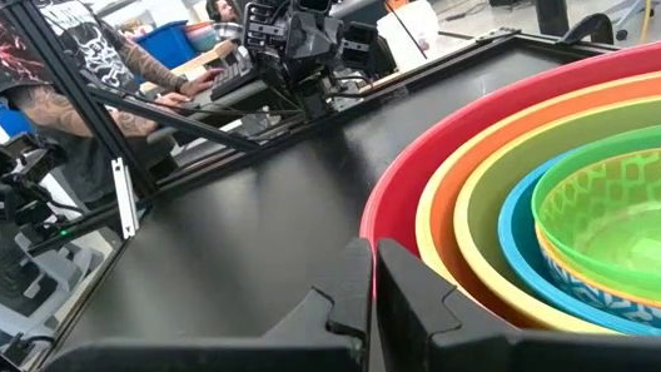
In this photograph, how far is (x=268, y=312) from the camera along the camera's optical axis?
33.4cm

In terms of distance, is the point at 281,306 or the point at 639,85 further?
the point at 281,306

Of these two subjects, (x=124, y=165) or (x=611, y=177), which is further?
(x=124, y=165)

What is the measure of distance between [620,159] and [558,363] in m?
0.19

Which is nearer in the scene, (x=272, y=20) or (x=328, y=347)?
(x=328, y=347)

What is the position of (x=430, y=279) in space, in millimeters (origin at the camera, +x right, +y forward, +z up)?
(19, 79, -18)

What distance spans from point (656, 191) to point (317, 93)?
1.861 feet

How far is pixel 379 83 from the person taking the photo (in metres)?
0.75

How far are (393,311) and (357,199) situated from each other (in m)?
0.35

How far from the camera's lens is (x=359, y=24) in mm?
577

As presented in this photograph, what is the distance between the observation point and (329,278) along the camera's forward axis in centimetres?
7.9

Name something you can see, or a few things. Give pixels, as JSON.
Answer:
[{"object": "patterned green bowl", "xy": [639, 231]}, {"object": "red bowl", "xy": [402, 191]}]

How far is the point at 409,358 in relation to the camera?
71mm

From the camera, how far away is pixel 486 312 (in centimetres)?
6.6

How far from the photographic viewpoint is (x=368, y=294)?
0.241ft

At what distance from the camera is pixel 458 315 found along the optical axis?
0.214 ft

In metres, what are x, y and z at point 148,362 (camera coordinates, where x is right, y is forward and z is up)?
(-0.016, 0.034, -0.015)

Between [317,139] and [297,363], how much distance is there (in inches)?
24.91
